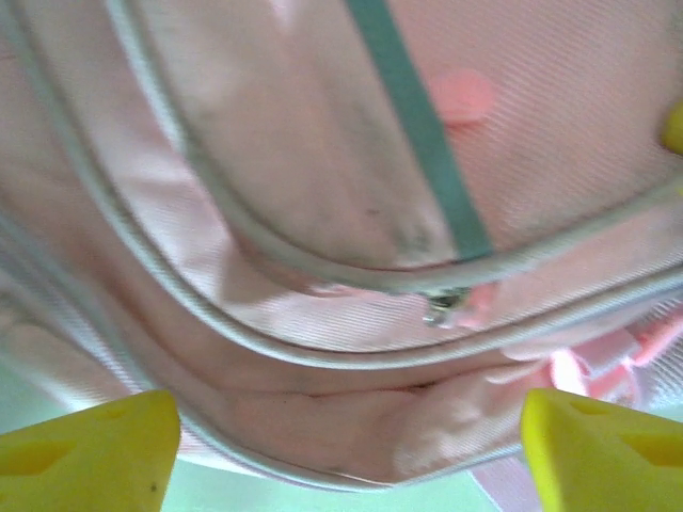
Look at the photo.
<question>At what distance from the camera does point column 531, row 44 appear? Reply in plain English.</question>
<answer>Along the camera's viewing axis, point column 531, row 44 is 105 mm out.</answer>
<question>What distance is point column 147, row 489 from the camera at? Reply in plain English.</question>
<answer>Looking through the camera, point column 147, row 489 is about 82 mm away.</answer>
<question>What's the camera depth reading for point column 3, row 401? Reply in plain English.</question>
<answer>Point column 3, row 401 is at a depth of 154 mm.</answer>
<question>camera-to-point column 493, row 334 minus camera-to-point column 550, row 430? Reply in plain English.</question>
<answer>The depth of point column 493, row 334 exceeds that of point column 550, row 430 by 44 mm.</answer>
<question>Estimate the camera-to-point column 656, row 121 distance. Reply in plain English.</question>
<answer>The camera sees point column 656, row 121 at a depth of 112 mm.</answer>
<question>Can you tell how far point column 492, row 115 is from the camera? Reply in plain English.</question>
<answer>Point column 492, row 115 sits 106 mm from the camera.</answer>
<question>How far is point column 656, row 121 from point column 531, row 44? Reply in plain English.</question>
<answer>The estimated distance from point column 531, row 44 to point column 656, row 121 is 41 mm.</answer>
